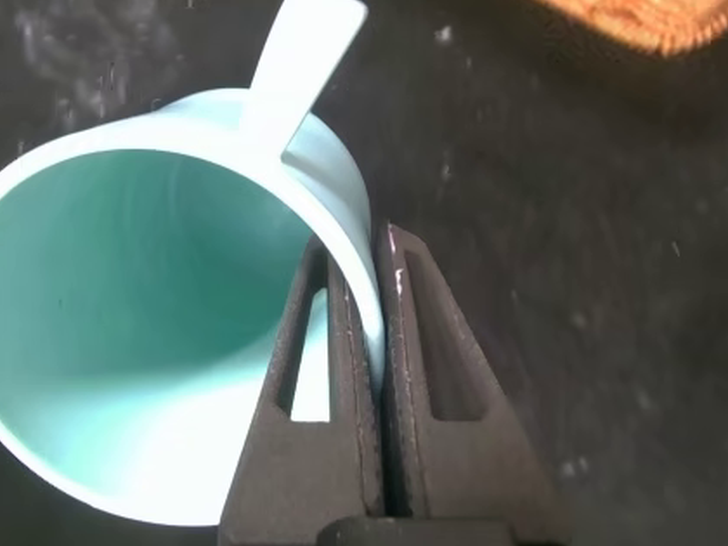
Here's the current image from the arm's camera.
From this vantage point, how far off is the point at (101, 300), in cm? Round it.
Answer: Around 13 centimetres.
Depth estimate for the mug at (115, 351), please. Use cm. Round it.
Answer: Around 13 centimetres.
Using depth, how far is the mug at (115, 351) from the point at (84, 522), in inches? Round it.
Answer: Around 7 inches.
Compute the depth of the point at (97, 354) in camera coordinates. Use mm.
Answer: Around 126 millimetres.
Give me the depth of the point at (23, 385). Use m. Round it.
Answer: Around 0.11 metres.
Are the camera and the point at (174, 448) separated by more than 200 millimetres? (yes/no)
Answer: No.
